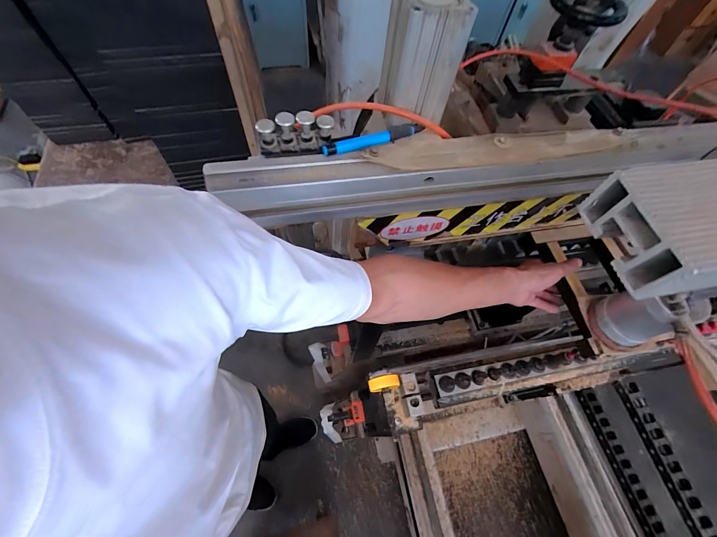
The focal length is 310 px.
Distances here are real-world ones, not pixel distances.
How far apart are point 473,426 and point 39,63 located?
6.578ft

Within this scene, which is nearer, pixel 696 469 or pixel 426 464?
pixel 426 464

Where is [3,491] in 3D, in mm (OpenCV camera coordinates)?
(-141, 89, 125)

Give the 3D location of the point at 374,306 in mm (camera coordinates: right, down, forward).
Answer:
(19, 45, 378)

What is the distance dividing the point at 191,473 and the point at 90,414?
14.8cm

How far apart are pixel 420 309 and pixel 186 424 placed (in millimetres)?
282

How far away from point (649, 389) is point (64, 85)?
2828 millimetres

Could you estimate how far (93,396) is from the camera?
15.8 centimetres

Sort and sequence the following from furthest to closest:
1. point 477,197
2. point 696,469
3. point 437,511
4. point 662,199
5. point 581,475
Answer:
1. point 696,469
2. point 581,475
3. point 437,511
4. point 477,197
5. point 662,199

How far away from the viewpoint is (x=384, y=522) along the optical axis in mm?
1218

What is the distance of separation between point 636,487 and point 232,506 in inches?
62.72

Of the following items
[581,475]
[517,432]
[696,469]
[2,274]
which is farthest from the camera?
[696,469]

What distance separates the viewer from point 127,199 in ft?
0.649

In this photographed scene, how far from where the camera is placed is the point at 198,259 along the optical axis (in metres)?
0.208

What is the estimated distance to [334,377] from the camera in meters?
1.257

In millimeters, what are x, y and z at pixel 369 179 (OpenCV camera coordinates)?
(13, -101, 357)

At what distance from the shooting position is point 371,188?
373 millimetres

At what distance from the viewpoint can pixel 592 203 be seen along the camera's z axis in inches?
8.09

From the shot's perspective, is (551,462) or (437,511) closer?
(437,511)

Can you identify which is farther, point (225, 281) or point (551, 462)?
point (551, 462)

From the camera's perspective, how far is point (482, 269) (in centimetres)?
47.9

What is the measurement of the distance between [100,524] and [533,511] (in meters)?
1.678

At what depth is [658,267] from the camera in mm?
172
